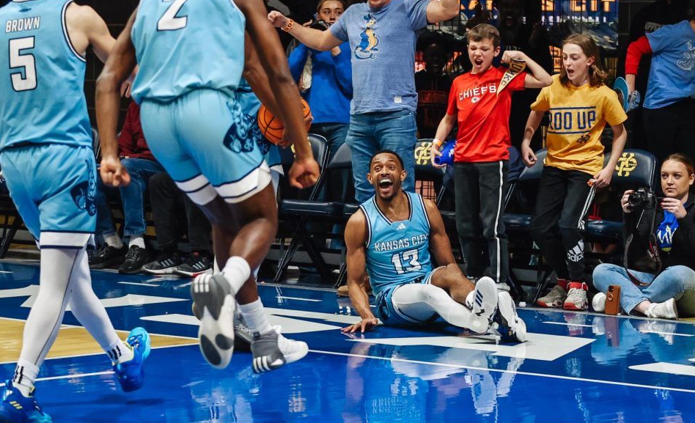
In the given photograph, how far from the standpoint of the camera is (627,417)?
5.69 meters

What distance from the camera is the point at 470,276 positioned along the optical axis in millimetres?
9409

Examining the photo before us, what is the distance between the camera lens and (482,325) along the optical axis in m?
7.49

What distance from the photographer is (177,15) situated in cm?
523

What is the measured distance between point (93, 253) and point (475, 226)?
3.44 meters

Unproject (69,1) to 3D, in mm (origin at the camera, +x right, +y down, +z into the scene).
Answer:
(-1109, -836, 5573)

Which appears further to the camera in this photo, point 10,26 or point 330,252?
point 330,252

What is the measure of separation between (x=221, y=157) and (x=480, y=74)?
4512 millimetres

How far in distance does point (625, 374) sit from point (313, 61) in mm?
4604

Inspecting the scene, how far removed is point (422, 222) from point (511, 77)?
1.79 meters

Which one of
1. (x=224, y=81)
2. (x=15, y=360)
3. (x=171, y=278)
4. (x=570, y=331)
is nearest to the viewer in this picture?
(x=224, y=81)

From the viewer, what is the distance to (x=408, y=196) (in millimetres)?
8099

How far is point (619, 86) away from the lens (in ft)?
32.9

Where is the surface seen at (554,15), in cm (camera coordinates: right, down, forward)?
(175, -166, 1179)

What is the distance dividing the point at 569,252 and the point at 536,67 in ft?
4.29

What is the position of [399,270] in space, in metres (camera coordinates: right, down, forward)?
(0.30, 0.34, 7.96)

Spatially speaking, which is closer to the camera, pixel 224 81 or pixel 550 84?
pixel 224 81

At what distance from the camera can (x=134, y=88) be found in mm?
5338

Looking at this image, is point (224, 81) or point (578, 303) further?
point (578, 303)

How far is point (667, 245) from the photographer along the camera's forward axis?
904cm

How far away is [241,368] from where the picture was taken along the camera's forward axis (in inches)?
266

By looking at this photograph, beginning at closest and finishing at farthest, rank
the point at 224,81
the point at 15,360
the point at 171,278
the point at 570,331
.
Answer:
the point at 224,81 < the point at 15,360 < the point at 570,331 < the point at 171,278

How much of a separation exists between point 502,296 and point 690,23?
3946 mm
